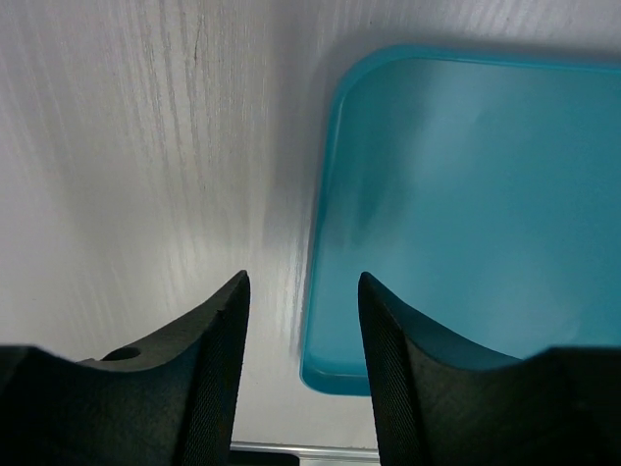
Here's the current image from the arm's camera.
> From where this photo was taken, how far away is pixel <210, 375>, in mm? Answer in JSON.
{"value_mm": 89}
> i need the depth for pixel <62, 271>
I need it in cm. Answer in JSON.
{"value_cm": 17.4}
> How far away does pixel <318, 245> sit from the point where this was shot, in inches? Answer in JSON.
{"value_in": 6.4}
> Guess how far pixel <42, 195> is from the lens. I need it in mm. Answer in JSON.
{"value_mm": 148}
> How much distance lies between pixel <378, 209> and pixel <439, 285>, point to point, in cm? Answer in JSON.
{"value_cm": 5.5}
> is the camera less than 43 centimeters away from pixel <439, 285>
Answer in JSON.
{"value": true}
